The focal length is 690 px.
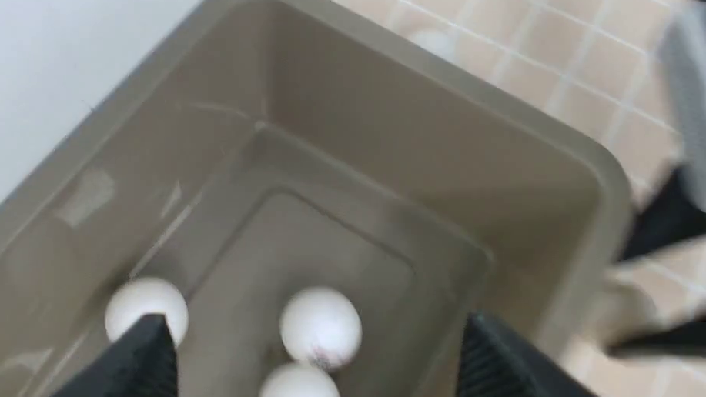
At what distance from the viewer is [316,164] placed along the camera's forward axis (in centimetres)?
41.1

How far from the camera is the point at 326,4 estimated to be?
352 mm

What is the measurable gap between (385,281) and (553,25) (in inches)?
8.70

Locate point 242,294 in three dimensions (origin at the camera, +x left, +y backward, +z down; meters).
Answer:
(0.059, -0.371, 0.052)

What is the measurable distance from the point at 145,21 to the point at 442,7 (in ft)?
0.76

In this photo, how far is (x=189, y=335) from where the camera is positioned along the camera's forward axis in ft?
1.18

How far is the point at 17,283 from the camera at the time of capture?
0.29 meters

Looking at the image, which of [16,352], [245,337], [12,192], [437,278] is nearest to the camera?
[12,192]

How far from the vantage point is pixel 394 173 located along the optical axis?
398 mm

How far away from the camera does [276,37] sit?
36.7cm

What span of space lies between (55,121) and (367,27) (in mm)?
156

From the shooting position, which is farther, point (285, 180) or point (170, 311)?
point (285, 180)

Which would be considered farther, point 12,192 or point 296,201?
point 296,201

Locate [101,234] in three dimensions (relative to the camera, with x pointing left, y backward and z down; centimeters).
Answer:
(12.2, -33.0, 1.7)

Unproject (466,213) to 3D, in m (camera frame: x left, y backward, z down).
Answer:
(-0.063, -0.393, 0.008)

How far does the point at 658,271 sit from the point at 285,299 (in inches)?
8.30

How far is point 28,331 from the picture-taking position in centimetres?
31.5

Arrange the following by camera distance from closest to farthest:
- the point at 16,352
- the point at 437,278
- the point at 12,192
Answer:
the point at 12,192 < the point at 16,352 < the point at 437,278

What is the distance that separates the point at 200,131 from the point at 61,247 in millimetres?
98

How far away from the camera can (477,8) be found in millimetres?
478

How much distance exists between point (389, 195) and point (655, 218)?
140 millimetres

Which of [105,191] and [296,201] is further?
[296,201]

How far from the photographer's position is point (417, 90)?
34.8 centimetres
